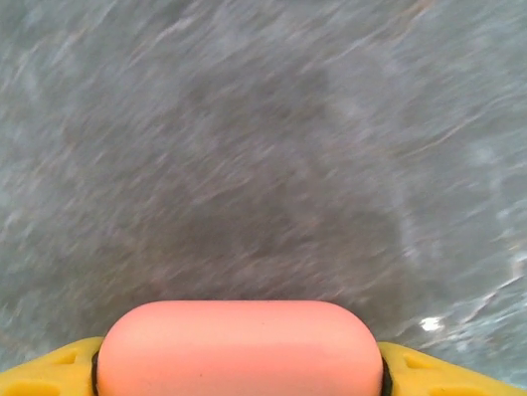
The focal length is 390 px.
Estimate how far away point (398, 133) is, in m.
0.082
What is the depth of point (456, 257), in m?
0.089
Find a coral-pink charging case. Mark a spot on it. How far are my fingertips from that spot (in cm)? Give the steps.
Where the fingertips would meet: pixel (248, 363), depth ≈ 9.3 cm
Coral-pink charging case: pixel (210, 379), depth ≈ 7.0 cm
Forward = object depth − fingertip depth = 7.0 − 9.3 = -2.3 cm
Right of the fingertips ≈ -0.7 cm
Down from the fingertips ≈ -0.6 cm
Straight-line distance = √(forward² + right² + down²) = √((-2.3)² + (-0.7)² + (-0.6)²) = 2.5 cm
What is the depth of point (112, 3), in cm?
7.7
